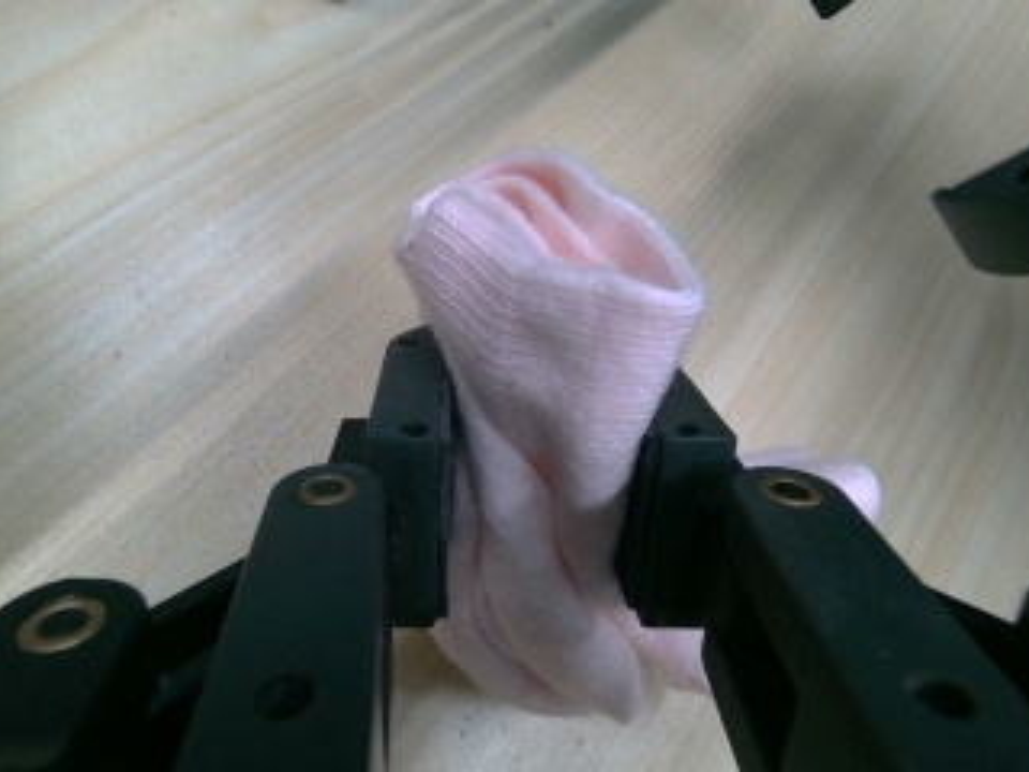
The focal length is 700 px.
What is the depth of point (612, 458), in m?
0.083
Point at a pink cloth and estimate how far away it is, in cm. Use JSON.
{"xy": [554, 281], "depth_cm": 7.7}
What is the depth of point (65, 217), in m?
0.124
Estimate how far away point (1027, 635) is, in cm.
6.0
